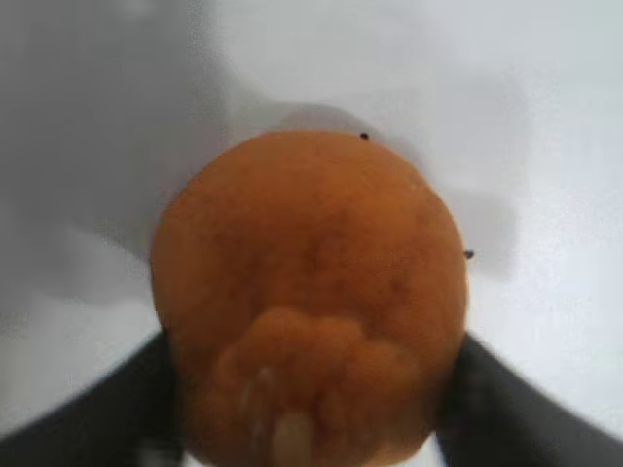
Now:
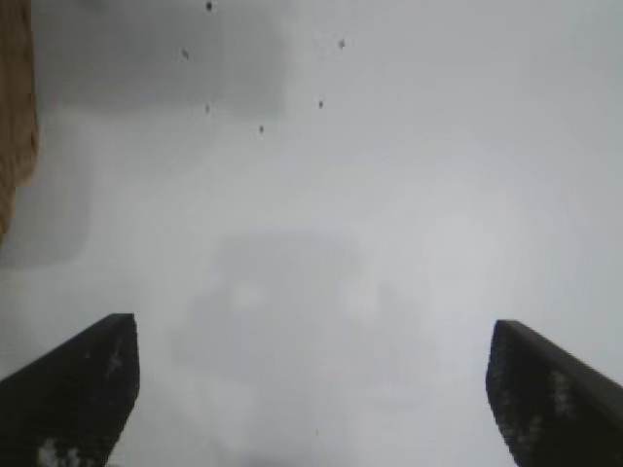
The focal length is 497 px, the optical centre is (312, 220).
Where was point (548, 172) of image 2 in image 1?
out of view
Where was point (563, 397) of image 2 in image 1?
on the gripper
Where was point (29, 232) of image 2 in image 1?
out of view
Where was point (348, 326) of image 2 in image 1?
out of view
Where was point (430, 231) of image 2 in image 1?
out of view
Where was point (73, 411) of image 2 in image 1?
on the gripper
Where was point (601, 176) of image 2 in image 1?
out of view
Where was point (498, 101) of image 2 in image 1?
out of view
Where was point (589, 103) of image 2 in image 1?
out of view
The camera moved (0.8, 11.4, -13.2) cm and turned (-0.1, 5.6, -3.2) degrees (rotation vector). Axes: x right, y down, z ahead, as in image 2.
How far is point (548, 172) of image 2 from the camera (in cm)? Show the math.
Match in image 1: out of view, so can't triangulate
Estimated depth: about 30.6 cm
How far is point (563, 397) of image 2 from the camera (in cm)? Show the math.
Match in image 1: it moves with the camera, so can't triangulate
Estimated depth: about 9.1 cm
